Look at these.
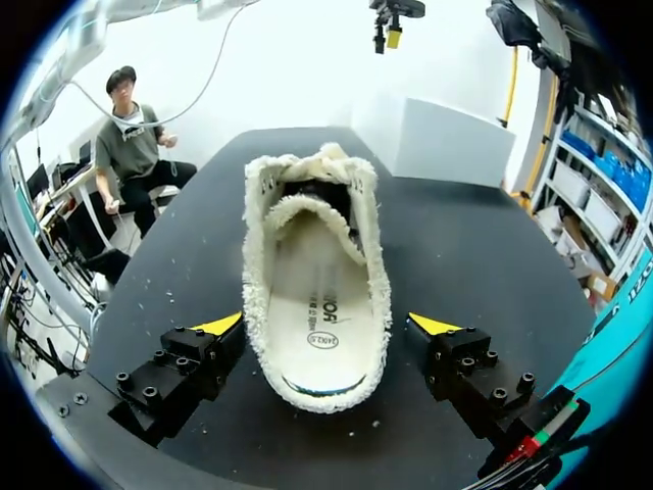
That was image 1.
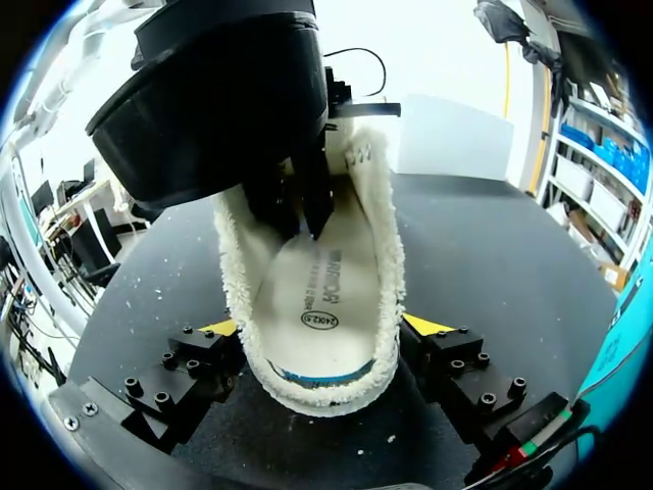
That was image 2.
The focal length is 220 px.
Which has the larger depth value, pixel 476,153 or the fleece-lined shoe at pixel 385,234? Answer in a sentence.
I'd go with pixel 476,153.

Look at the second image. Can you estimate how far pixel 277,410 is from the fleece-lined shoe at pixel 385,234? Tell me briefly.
Around 4.0 inches, point to point.

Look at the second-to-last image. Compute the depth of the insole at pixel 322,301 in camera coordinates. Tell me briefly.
Maybe 5.3 inches.

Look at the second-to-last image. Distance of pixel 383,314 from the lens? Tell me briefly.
Close to 4.0 inches.

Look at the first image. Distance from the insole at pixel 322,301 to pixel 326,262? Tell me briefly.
Looks like 1.4 inches.

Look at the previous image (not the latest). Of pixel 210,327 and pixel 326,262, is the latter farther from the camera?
yes

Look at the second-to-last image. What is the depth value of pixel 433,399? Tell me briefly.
4.1 inches, roughly.

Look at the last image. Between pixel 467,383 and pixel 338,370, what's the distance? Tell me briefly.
Around 1.9 inches, point to point.

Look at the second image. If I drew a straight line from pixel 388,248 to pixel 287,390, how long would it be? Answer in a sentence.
They're about 2.8 inches apart.

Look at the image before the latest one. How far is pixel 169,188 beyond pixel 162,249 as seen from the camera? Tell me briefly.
Around 55.5 inches deeper.

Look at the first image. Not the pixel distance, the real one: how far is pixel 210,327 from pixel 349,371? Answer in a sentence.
They're about 2.7 inches apart.

